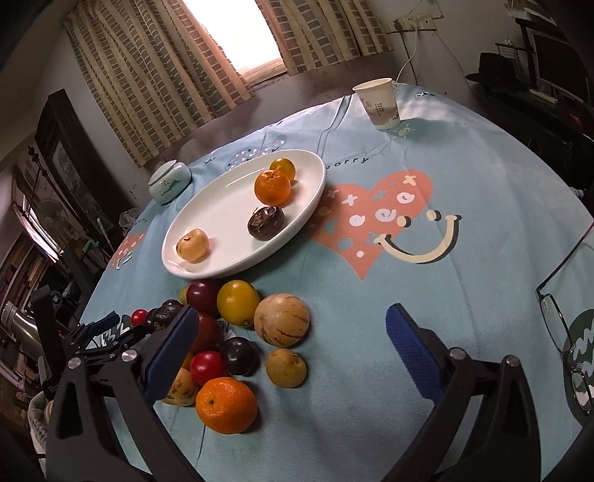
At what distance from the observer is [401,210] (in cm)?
20.2

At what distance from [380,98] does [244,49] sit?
3.005ft

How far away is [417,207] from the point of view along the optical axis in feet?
0.638

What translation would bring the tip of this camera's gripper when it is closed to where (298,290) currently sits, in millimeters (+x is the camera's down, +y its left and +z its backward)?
(5, -3, -67)

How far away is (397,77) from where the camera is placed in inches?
29.56

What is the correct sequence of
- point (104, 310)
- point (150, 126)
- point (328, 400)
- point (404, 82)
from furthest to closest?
point (150, 126)
point (404, 82)
point (104, 310)
point (328, 400)

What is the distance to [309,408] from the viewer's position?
0.122 metres

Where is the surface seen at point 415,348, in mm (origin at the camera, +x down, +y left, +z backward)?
(43, -49, -75)

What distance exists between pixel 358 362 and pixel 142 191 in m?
1.763

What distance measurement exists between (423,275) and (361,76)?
3.492 ft

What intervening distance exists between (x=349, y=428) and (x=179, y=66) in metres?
1.212

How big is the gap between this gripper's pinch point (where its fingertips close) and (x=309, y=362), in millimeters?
53

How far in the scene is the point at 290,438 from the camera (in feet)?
0.358

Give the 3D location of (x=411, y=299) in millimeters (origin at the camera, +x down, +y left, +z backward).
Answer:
(41, -84, -144)

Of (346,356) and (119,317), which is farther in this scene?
(119,317)

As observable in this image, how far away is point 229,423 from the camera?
109 millimetres

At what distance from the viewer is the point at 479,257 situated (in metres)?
0.131

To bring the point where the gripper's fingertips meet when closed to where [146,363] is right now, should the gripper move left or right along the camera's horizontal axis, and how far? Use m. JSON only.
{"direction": "left", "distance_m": 0.054}

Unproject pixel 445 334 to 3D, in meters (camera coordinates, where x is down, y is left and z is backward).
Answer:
(0.059, -0.097, -0.114)

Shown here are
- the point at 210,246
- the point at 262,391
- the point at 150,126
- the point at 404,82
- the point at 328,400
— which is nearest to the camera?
the point at 328,400

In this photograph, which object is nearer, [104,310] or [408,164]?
[408,164]

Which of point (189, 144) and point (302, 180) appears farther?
point (189, 144)

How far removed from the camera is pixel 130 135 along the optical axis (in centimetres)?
102.2

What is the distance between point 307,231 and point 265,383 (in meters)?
0.156

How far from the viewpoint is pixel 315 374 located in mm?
138

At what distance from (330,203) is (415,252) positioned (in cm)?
12.0

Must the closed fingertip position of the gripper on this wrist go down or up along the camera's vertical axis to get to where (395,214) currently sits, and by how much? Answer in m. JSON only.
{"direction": "up", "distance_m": 0.064}
